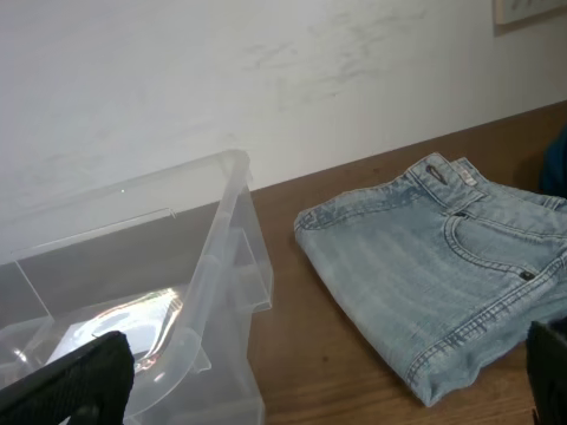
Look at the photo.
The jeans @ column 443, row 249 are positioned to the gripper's right.
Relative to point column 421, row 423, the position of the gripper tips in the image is higher.
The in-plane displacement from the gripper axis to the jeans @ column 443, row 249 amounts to 11.2 cm right and 9.8 cm down.
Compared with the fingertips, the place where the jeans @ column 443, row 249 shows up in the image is higher.
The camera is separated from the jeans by 33.4 cm.
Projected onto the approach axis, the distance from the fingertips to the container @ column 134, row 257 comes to 30.0 cm.
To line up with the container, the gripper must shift left.
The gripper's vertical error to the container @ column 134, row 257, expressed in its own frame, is 15.8 cm down.
